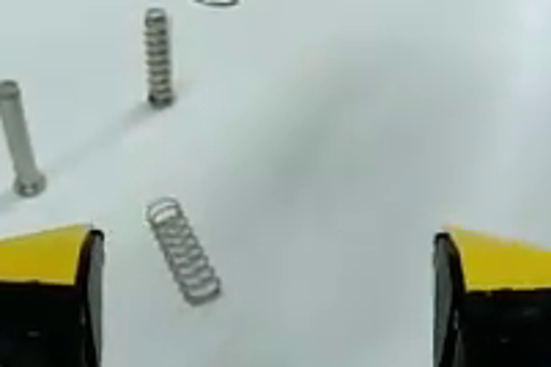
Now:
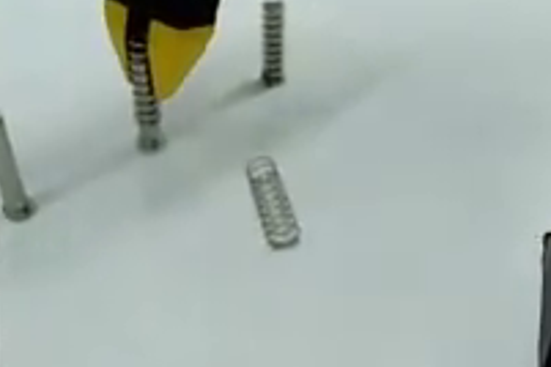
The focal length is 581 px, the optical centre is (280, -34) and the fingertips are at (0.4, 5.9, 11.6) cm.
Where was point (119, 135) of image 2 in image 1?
out of view
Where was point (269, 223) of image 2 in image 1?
[183, 275]
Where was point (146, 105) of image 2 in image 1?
[19, 141]
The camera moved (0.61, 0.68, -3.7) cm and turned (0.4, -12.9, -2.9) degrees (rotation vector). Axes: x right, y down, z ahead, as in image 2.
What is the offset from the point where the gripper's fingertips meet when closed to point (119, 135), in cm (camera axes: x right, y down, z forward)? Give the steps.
In image 1: out of view, so can't triangulate
Estimated depth ≈ 31.6 cm
Right of the camera ≈ -9.3 cm
Down from the camera ≈ 9.7 cm
From the fingertips = (right, down, depth) - fingertips = (-9.3, 9.7, 31.6) - (0.4, 5.9, 11.6) = (-9.7, 3.8, 20.0) cm
Between the fingers? no
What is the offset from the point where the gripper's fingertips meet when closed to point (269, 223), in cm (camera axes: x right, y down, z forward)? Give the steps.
In image 1: (183, 275)
Lens distortion: too large to triangulate
Estimated depth ≈ 24.7 cm
Right of the camera ≈ -0.5 cm
Down from the camera ≈ 11.7 cm
From the fingertips = (right, down, depth) - fingertips = (-0.5, 11.7, 24.7) - (0.4, 5.9, 11.6) = (-0.9, 5.8, 13.1) cm
Between the fingers? no
